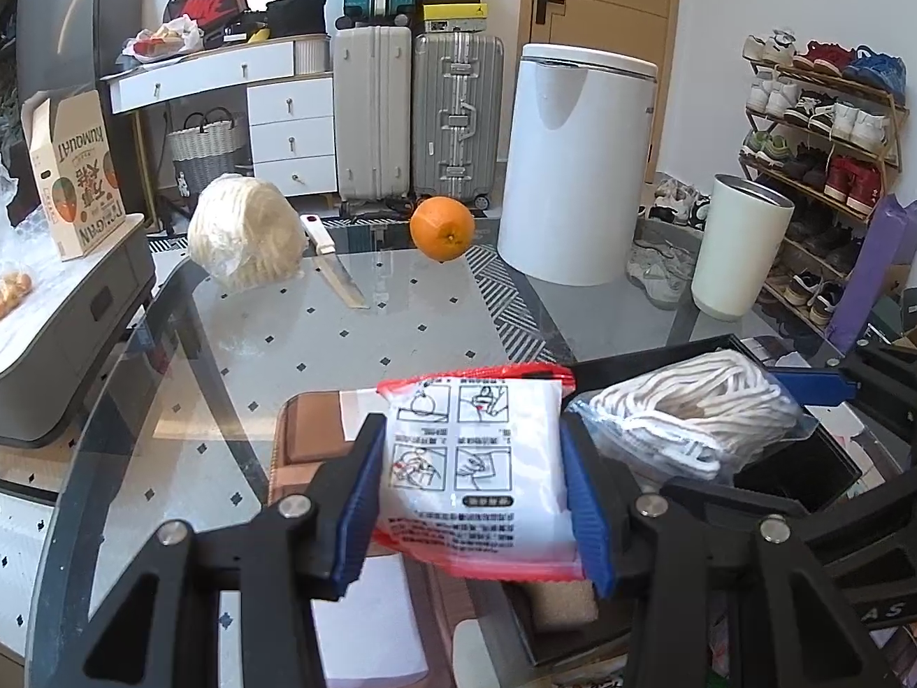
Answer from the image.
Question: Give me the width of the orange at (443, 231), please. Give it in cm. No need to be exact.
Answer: 6 centimeters

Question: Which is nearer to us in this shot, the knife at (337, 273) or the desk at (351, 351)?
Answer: the desk

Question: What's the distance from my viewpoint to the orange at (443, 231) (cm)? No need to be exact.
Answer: 40 centimeters

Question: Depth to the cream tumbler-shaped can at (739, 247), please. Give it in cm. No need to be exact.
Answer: 33 centimeters

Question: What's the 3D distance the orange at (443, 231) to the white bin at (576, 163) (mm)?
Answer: 137 millimeters

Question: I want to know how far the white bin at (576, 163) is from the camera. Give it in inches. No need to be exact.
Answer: 14 inches

